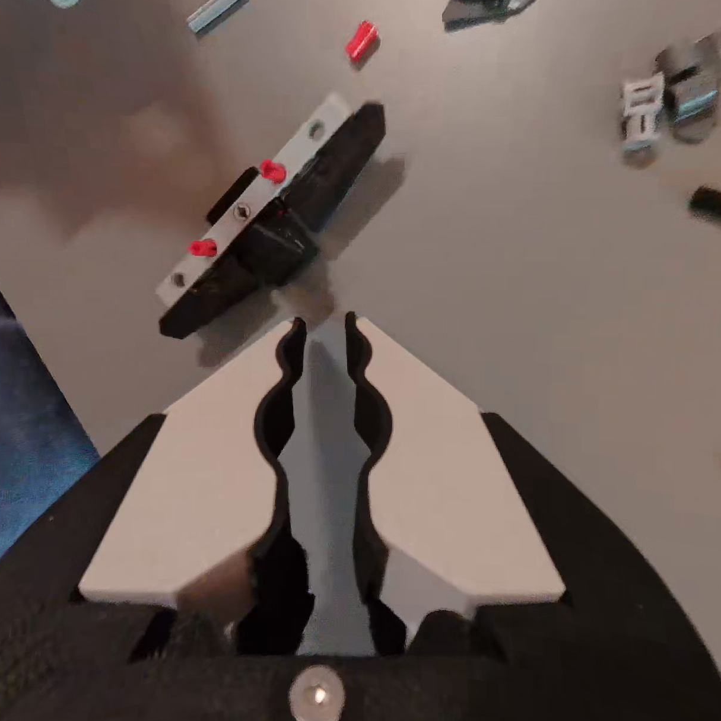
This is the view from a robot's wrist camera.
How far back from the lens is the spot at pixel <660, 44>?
Around 5.0 in.
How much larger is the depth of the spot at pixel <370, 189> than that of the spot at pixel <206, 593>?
3.5 in behind.
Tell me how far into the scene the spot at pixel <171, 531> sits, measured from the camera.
About 2.7 in.
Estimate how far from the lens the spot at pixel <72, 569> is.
2.4 in from the camera.
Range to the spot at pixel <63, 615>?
The spot at pixel <63, 615> sits about 2.2 in away.
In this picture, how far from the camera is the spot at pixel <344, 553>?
Somewhere near 6.5 in.
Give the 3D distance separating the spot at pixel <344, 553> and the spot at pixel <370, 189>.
4.8 in
